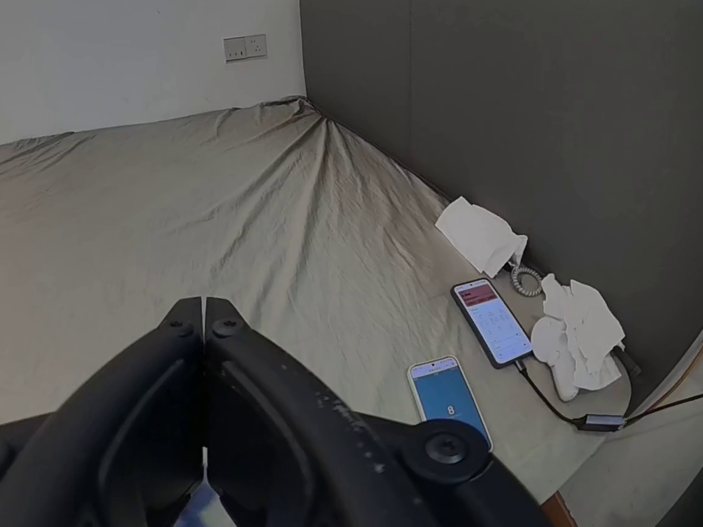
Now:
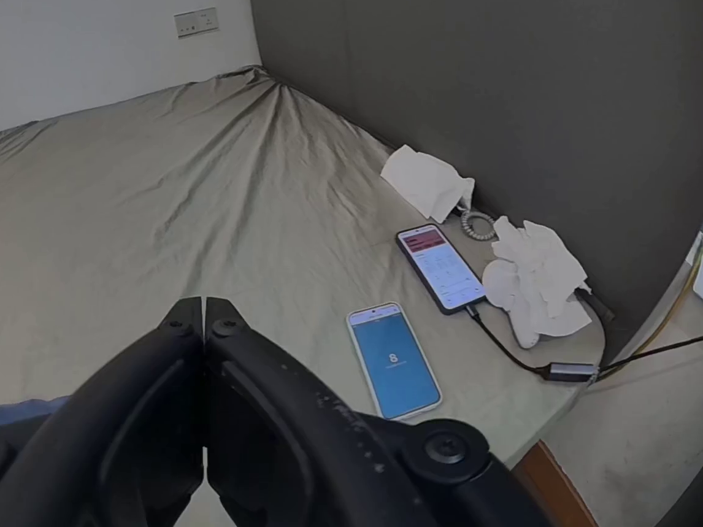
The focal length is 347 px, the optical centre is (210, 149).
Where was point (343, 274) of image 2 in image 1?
[403, 326]
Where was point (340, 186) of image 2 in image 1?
[396, 235]
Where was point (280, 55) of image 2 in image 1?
[330, 90]
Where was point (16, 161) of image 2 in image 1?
[52, 173]
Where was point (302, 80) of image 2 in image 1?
[351, 118]
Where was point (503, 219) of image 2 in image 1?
[550, 277]
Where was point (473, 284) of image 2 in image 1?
[522, 340]
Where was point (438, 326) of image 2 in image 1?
[489, 379]
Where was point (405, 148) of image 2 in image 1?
[461, 200]
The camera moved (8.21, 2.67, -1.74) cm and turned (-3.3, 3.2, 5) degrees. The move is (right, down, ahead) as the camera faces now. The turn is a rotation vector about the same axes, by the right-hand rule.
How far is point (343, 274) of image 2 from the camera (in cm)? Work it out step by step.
Same point in image 1: (403, 326)
Lens distortion: too large to triangulate
Depth by eye ≈ 44.9 cm
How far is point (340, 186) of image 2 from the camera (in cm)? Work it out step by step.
Same point in image 1: (396, 235)
Lens distortion: too large to triangulate
Depth by eye ≈ 63.5 cm
